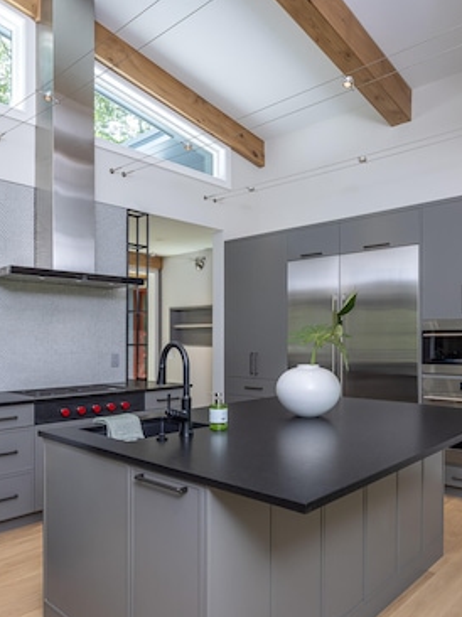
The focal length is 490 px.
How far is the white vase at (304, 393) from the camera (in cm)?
223.8
